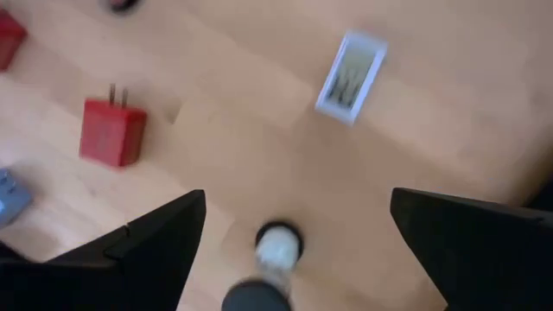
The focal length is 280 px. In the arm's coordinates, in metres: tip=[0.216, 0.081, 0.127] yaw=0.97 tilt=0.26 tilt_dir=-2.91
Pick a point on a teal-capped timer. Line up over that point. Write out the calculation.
Teal-capped timer: pixel (15, 198)
Going straight down, the gripper lands at: (319, 146)
Offset right in the picture ≈ -0.311 m
Offset up in the picture ≈ -0.061 m
Picture right, in the arm's axes = (cos(yaw), sin(yaw)) = (cos(0.97), sin(0.97)) = (0.565, 0.825)
Picture up, in the arm's axes = (-sin(yaw), cos(yaw)) = (-0.825, 0.565)
Move = offset right × picture right + offset up × picture up = -0.311 × (0.565, 0.825) + (-0.061) × (-0.825, 0.565) = (-0.125, -0.291) m
Target = tip + move = (0.216, 0.081) + (-0.125, -0.291) = (0.091, -0.210) m
Length of the move = √((-0.125)² + (-0.291)²) = 0.317 m
Lined up already (within 0.02 m)? 0.317 ≥ 0.02, so no
